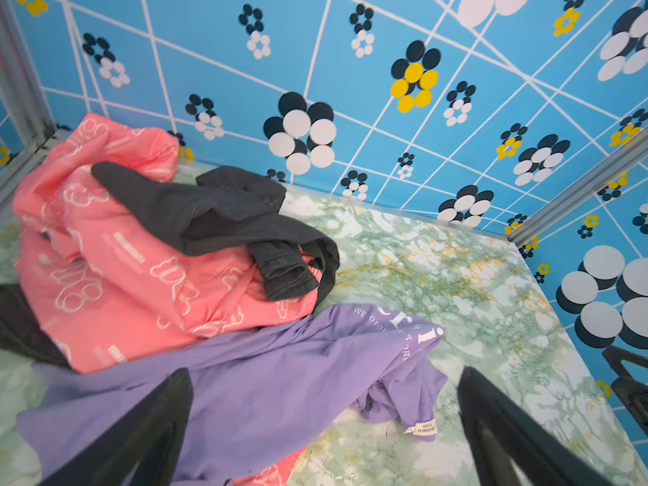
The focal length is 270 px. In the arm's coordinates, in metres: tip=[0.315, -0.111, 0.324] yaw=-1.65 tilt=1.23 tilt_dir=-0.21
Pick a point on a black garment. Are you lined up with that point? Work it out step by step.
Black garment: pixel (222, 213)
Where the gripper would land if lowered straight down: (224, 458)
Offset right in the image ≈ -0.062 m
Offset up in the image ≈ 0.210 m
Image right, in the arm's axes = (cos(yaw), sin(yaw)) = (cos(-1.65), sin(-1.65)) = (-0.079, -0.997)
Image up, in the arm's axes = (-sin(yaw), cos(yaw)) = (0.997, -0.079)
Move = offset right × image right + offset up × image up = -0.062 × (-0.079, -0.997) + 0.210 × (0.997, -0.079) = (0.214, 0.045) m
New position = tip + move = (0.315, -0.111) + (0.214, 0.045) = (0.529, -0.066) m
Length of the move = √(0.214² + 0.045²) = 0.219 m
Lined up (within 0.02 m)? 0.219 ≥ 0.02, so no
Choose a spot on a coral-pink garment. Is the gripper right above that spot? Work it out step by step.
Coral-pink garment: pixel (124, 301)
Where the gripper would land if lowered straight down: (224, 458)
Offset right in the image ≈ -0.136 m
Offset up in the image ≈ 0.119 m
Image right, in the arm's axes = (cos(yaw), sin(yaw)) = (cos(-1.65), sin(-1.65)) = (-0.079, -0.997)
Image up, in the arm's axes = (-sin(yaw), cos(yaw)) = (0.997, -0.079)
Move = offset right × image right + offset up × image up = -0.136 × (-0.079, -0.997) + 0.119 × (0.997, -0.079) = (0.129, 0.126) m
New position = tip + move = (0.315, -0.111) + (0.129, 0.126) = (0.444, 0.015) m
Length of the move = √(0.129² + 0.126²) = 0.180 m
Lined up (within 0.02 m)? 0.180 ≥ 0.02, so no
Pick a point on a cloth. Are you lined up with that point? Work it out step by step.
Cloth: pixel (276, 380)
Where the gripper would land if lowered straight down: (224, 458)
Offset right in the image ≈ 0.044 m
Offset up in the image ≈ 0.069 m
Image right, in the arm's axes = (cos(yaw), sin(yaw)) = (cos(-1.65), sin(-1.65)) = (-0.079, -0.997)
Image up, in the arm's axes = (-sin(yaw), cos(yaw)) = (0.997, -0.079)
Move = offset right × image right + offset up × image up = 0.044 × (-0.079, -0.997) + 0.069 × (0.997, -0.079) = (0.065, -0.049) m
New position = tip + move = (0.315, -0.111) + (0.065, -0.049) = (0.380, -0.160) m
Length of the move = √(0.065² + (-0.049)²) = 0.081 m
Lined up (within 0.02 m)? 0.081 ≥ 0.02, so no
